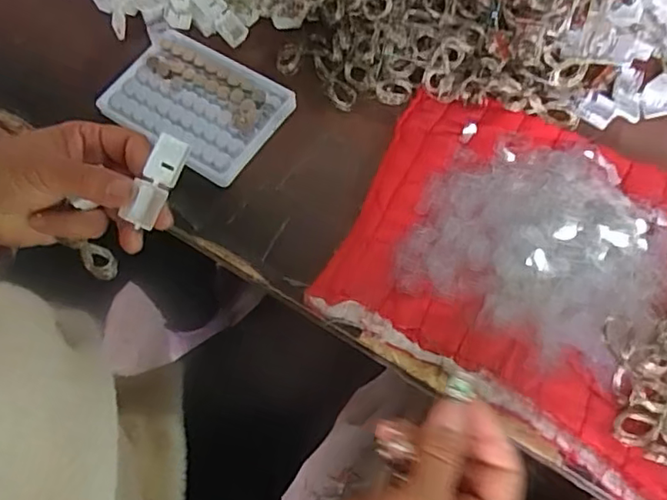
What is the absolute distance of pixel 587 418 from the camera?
0.372m

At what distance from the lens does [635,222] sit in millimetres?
420

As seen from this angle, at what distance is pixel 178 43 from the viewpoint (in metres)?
0.488

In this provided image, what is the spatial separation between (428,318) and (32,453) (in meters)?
0.248

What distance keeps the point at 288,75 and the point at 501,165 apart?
18.7cm

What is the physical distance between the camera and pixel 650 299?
0.401 metres

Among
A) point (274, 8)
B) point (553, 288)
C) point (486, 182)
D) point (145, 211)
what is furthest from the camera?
point (274, 8)

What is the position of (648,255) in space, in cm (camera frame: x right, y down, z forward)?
(21.1, 0.3, 41.1)

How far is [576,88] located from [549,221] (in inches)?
4.86

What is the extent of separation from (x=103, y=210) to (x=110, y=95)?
0.466ft

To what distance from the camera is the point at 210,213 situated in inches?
17.16

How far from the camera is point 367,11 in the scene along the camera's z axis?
0.452 metres

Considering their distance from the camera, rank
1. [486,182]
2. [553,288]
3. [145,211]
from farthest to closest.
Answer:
[486,182]
[553,288]
[145,211]

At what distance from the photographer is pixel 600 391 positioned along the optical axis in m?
0.380

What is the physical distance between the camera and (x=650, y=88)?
0.472 meters

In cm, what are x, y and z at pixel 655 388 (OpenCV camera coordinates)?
(19.1, 8.2, 36.5)

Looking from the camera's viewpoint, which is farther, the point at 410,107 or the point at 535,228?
the point at 410,107

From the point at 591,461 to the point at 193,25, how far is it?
0.446 m

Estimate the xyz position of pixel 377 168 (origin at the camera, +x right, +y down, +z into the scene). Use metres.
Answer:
(0.032, -0.061, 0.448)

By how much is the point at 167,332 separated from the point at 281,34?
514 millimetres

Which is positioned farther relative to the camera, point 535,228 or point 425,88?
point 425,88

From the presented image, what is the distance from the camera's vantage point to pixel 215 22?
50.2cm

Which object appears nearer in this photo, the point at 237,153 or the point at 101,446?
the point at 101,446
